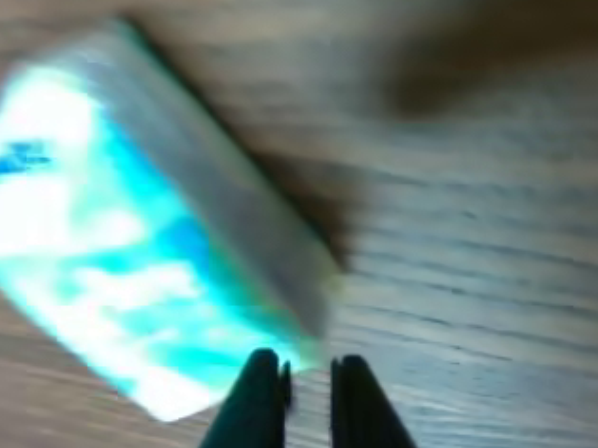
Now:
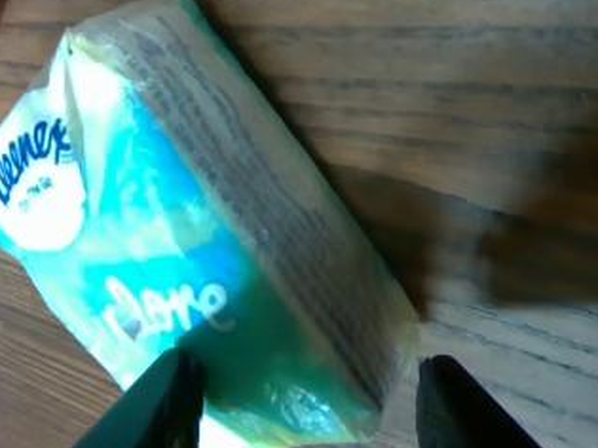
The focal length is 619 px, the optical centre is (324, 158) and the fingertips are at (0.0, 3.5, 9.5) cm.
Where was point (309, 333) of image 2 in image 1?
[260, 287]
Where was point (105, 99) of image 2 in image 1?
[75, 120]
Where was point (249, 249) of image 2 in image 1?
[206, 229]
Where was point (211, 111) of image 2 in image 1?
[160, 120]
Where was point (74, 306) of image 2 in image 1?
[48, 299]
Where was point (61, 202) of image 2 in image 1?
[35, 206]
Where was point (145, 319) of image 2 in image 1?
[118, 301]
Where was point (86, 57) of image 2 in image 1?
[57, 87]
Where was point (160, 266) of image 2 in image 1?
[129, 253]
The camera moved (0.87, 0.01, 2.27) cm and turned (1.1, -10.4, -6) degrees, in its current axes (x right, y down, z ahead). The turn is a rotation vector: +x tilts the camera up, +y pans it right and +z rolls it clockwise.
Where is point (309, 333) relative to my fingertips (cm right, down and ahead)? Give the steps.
Same point in image 1: (260, 287)
Lens distortion: small
With the camera's turn undone = (260, 287) rotated by (-1.1, 10.4, 6) degrees = (359, 297)
Shift in x = 359 - 309 = 50 px
Pixels from centre = 359 - 324 = 35 px
Depth = (focal length · move right - pixels from centre · move ahead) / shift = (619 · 0.87 - 35 · 2.27) / 50 = (538.53 - 79.45) / 50 = 459.08 / 50 = 9.2 cm
Right of the camera = (x - centre x) · depth / focal length = (309 - 324) · 9.2 / 619 = -0.2 cm
Down from the camera = (y - centre y) · depth / focal length = (333 - 158) · 9.2 / 619 = 2.6 cm
Offset = (right, down, depth) - fingertips = (-0.2, 2.6, 9.2) - (0.0, 3.5, 9.5) = (-0.2, -0.9, -0.3) cm
Is that point where the fingertips would close? yes
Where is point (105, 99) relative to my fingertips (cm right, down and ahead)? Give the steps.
Same point in image 1: (75, 120)
Lens distortion: small
With the camera's turn undone = (75, 120) rotated by (-1.1, 10.4, 6) degrees = (202, 115)
Shift in x = 202 - 105 = 97 px
Pixels from centre = 202 - 324 = -122 px
Depth = (focal length · move right - pixels from centre · move ahead) / shift = (619 · 0.87 - (-122) · 2.27) / 97 = (538.53 - (-276.94)) / 97 = 815.47 / 97 = 8.4 cm
Right of the camera = (x - centre x) · depth / focal length = (105 - 324) · 8.4 / 619 = -3.0 cm
Down from the camera = (y - centre y) · depth / focal length = (99 - 158) · 8.4 / 619 = -0.8 cm
Offset = (right, down, depth) - fingertips = (-3.0, -0.8, 8.4) - (0.0, 3.5, 9.5) = (-3.0, -4.3, -1.1) cm
Is that point where the fingertips would close? no
